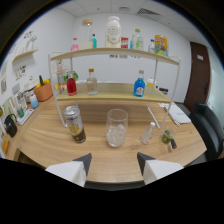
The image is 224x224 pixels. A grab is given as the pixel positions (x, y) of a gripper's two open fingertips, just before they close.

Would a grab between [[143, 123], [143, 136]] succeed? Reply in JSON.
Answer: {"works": false, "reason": "misses"}

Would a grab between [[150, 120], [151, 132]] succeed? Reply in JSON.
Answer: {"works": false, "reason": "blocked"}

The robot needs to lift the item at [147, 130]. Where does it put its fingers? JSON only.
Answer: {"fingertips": [[144, 125], [154, 135]]}

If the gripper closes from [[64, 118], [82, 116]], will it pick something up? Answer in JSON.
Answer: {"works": true}

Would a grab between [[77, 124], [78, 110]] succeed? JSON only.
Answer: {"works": false, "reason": "blocked"}

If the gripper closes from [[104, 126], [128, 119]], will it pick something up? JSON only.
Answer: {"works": true}

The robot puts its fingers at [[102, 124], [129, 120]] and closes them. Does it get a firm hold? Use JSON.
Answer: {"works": true}

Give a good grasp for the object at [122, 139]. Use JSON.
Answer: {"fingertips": [[103, 121], [130, 123]]}

